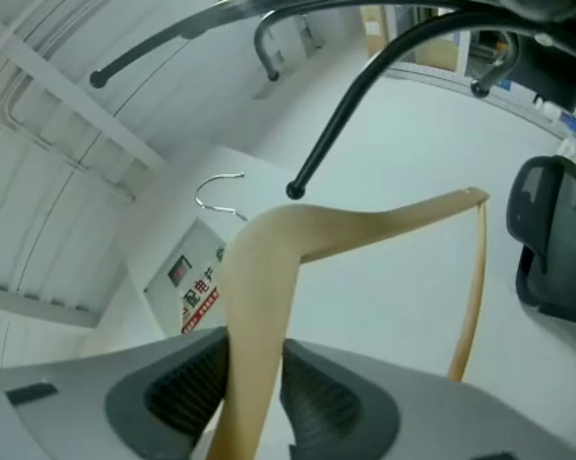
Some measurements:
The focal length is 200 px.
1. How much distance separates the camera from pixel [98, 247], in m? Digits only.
1.202
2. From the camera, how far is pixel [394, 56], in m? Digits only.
0.113
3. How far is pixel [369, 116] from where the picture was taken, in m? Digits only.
1.085
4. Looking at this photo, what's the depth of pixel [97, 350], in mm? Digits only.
1106
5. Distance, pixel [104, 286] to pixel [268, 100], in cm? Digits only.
216.9
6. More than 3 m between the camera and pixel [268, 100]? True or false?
False.
